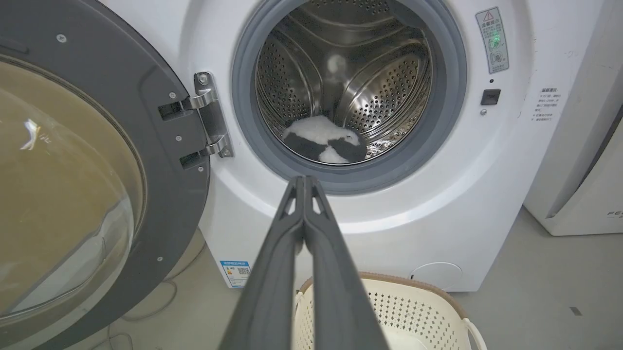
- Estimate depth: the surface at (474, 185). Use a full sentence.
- The camera depth at the surface at (474, 185) is 37.9 cm.
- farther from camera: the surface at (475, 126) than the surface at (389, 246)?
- no
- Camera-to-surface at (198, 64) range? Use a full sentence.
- The camera is separated from the surface at (198, 64) by 34.0 cm.
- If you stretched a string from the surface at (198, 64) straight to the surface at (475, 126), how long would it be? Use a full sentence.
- The distance separating the surface at (198, 64) and the surface at (475, 126) is roughly 42.0 cm.
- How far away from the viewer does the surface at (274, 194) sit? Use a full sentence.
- Looking through the camera, the surface at (274, 194) is about 45.6 cm away.
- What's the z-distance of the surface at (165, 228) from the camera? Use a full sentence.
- Relative to the camera, the surface at (165, 228) sits at a depth of 35.2 cm.
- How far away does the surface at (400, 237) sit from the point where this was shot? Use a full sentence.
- From where the picture was taken, the surface at (400, 237) is about 45.5 cm away.
